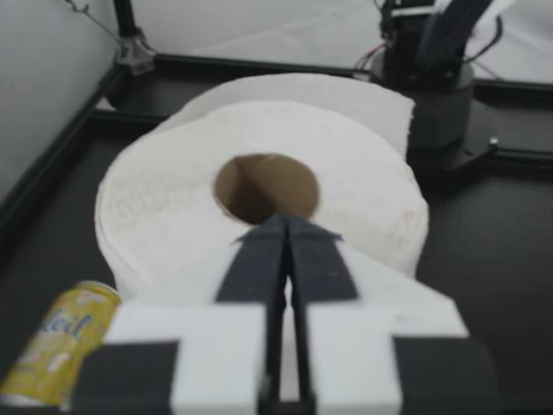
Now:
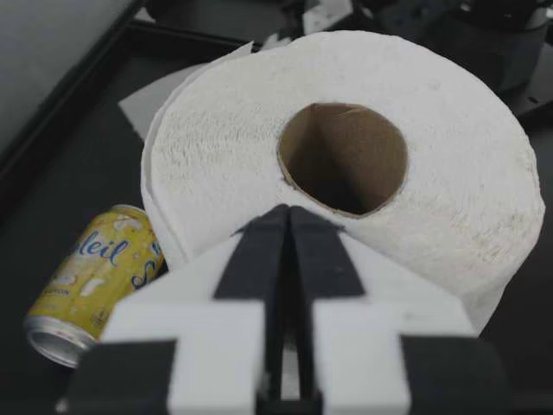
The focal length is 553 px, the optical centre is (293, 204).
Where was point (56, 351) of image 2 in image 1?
out of view
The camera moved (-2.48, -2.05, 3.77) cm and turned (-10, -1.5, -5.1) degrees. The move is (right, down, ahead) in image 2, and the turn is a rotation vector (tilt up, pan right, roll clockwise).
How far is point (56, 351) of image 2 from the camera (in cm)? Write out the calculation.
Match in image 1: out of view, so can't triangulate
Estimated depth ~ 27.3 cm
